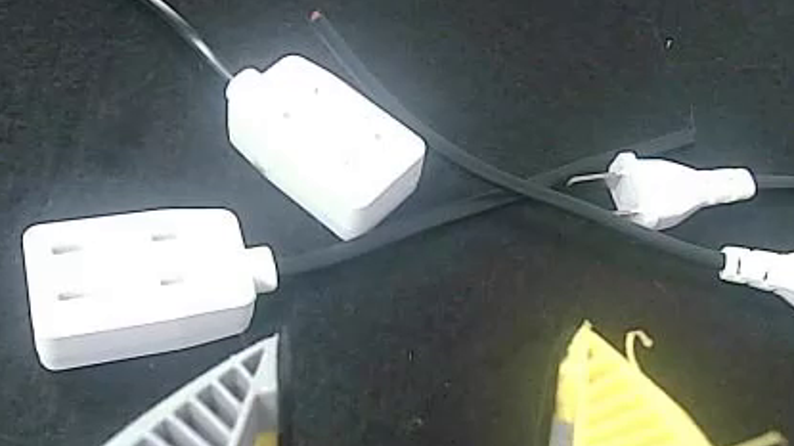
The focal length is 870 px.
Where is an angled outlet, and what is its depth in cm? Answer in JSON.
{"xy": [324, 144], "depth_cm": 22.0}
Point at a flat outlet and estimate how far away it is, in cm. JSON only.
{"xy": [138, 284], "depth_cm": 19.1}
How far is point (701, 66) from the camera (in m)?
0.274
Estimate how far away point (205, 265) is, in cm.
19.7
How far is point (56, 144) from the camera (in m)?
0.231
